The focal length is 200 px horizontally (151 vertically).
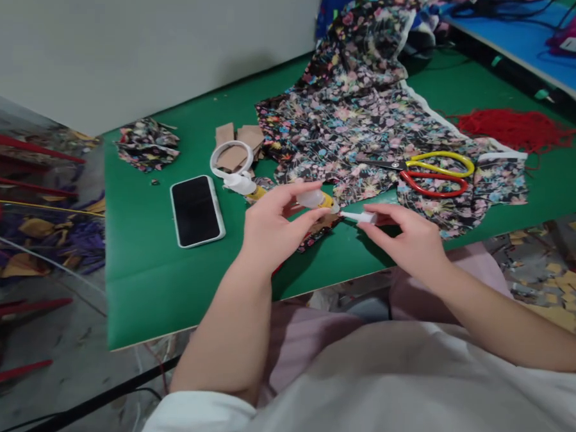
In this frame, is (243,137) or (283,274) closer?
(283,274)

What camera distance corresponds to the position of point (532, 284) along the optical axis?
616 mm

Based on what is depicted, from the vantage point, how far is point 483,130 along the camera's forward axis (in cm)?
23.2

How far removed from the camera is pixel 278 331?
0.321 meters

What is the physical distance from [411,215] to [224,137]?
1.227 feet

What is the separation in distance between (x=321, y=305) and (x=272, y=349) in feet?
2.299

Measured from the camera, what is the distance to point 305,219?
20.9 centimetres

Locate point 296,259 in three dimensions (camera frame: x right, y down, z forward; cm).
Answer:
(1.3, 8.1, 28.6)

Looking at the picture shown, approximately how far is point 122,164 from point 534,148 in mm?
717

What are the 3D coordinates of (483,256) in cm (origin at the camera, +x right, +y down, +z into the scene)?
(35.5, 10.0, 29.8)

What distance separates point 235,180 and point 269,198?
0.357 ft

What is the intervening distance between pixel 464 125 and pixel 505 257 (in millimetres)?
892

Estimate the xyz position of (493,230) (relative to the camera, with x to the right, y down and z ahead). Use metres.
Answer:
(0.250, 0.025, 0.197)

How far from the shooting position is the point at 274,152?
34.4 cm

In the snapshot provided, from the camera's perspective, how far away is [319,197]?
0.208 meters

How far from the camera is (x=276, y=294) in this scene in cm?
28.4

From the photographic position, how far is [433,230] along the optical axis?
0.177 metres

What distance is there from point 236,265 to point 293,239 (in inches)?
2.51

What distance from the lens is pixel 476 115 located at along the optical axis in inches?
9.59
